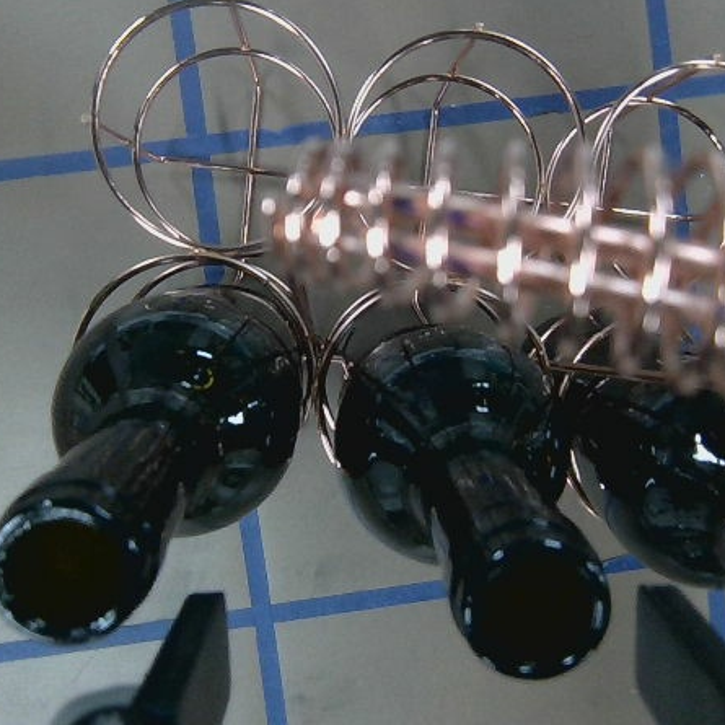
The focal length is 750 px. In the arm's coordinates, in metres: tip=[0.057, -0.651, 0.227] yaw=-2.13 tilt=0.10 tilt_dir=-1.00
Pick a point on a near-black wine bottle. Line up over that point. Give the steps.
Near-black wine bottle: at (178, 395)
Going straight down, the gripper lands at: (406, 539)
Gap right in the image: about -0.058 m
Gap up in the image: about 0.045 m
Image right, in the arm's axes = (cos(yaw), sin(yaw)) = (cos(-2.13), sin(-2.13)) = (-0.531, -0.848)
Image up, in the arm's axes = (-sin(yaw), cos(yaw)) = (0.848, -0.531)
Move = gap right * image right + gap up * image up = -0.058 * (-0.531, -0.848) + 0.045 * (0.848, -0.531) = (0.069, 0.025) m
Goal = tip + move = (0.057, -0.651) + (0.069, 0.025) = (0.126, -0.626) m
Distance to move = sqrt(0.069^2 + 0.025^2) = 0.073 m
Lined up before the move (within 0.02 m)? 0.073 >= 0.02, so no
